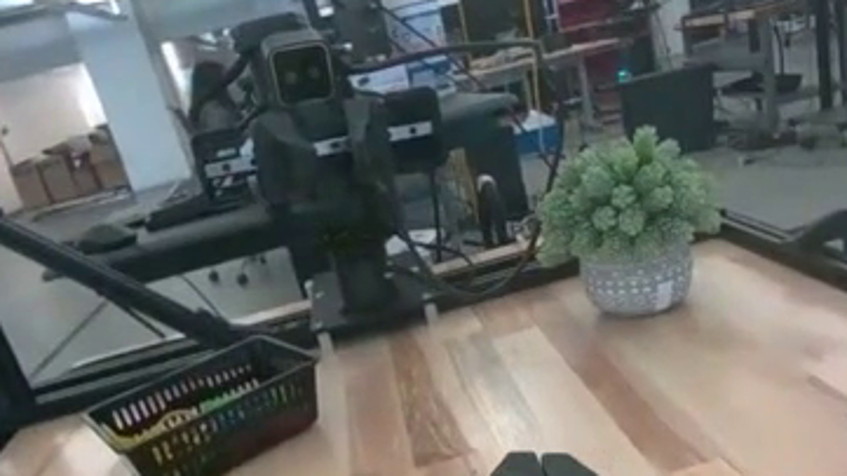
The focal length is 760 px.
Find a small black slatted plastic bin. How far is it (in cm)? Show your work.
Position in the image: (233, 404)
Edges: (126, 456), (314, 371)
Apparent span = √((314 − 126)² + (456 − 371)²) = 206 px
Real span ≈ 14.1 cm
Depth = focal length × real span ÷ apparent span = 760 × 14.1 ÷ 206 = 52.0 cm
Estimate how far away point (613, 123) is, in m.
3.90
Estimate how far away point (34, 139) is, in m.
3.73
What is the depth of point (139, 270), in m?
1.16
